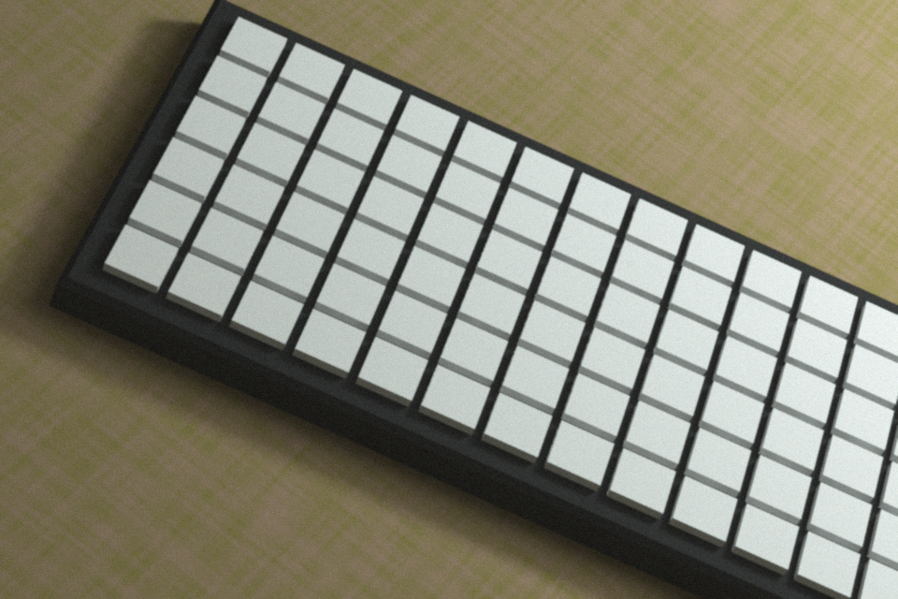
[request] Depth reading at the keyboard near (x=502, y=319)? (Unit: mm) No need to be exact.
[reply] It's 774 millimeters away.
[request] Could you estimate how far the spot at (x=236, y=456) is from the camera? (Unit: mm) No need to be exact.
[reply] Looks like 736 millimeters.
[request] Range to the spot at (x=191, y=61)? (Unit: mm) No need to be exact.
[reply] I'd say 803 millimeters.
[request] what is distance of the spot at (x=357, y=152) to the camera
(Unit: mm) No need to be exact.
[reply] The camera is 797 millimeters from the spot at (x=357, y=152).
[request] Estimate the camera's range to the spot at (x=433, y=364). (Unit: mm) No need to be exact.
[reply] Approximately 759 millimeters.
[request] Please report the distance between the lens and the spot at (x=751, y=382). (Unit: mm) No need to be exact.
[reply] Its depth is about 789 millimeters.
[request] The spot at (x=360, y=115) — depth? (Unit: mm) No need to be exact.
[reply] It's about 808 millimeters away.
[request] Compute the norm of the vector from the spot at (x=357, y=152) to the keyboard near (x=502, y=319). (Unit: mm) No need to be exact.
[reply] They're about 69 millimeters apart.
